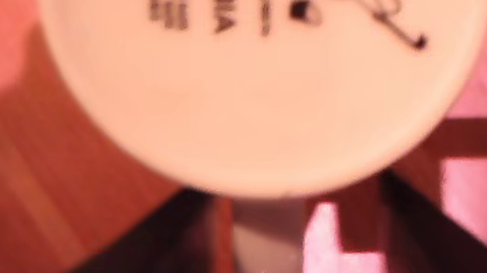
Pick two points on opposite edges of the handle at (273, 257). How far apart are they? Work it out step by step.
Actual span: about 1.3 cm
Endpoints: (234, 257), (303, 257)
Span in the image = 303 - 234 = 69 px
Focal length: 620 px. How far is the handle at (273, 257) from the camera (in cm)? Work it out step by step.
Distance from the camera = focal length * actual span / span in the image = 620 * 1.3 / 69 = 11.7 cm
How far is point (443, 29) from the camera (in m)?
0.091
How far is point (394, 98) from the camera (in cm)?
9.1
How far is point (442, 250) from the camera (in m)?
0.095
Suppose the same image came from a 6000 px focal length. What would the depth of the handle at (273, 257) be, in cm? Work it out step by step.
Distance from the camera = focal length * actual span / span in the image = 6000 * 1.3 / 69 = 113.0 cm
